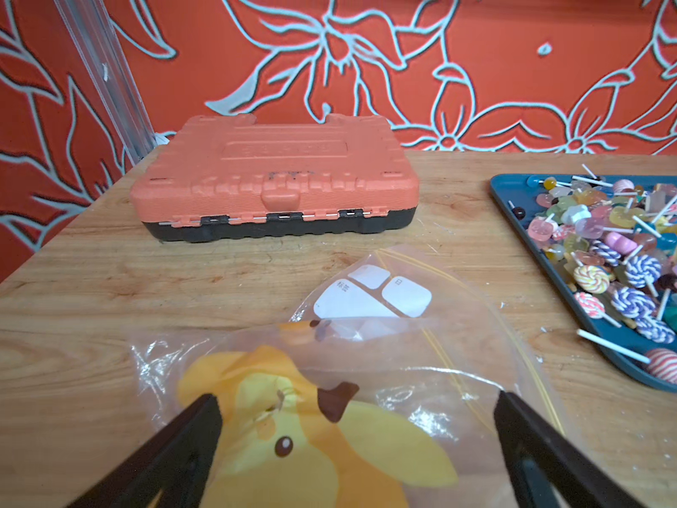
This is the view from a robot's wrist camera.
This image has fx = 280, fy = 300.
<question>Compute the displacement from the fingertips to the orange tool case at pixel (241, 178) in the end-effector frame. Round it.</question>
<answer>10 cm left; 2 cm up; 20 cm forward</answer>
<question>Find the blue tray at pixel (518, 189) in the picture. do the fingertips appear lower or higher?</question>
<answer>lower</answer>
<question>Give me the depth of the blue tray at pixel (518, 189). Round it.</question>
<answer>about 38 cm</answer>
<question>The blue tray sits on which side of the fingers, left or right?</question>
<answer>right</answer>
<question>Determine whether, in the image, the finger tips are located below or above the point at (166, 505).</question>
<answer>above</answer>
